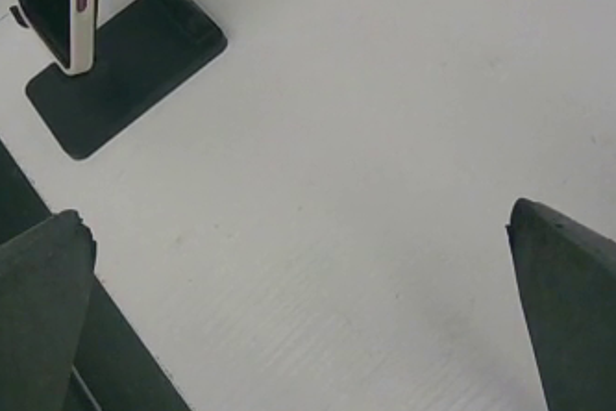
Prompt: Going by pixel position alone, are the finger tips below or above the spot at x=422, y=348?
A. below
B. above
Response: B

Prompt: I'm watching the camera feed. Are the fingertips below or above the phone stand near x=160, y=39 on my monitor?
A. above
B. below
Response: B

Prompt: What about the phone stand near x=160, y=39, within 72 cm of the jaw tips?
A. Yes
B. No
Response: A

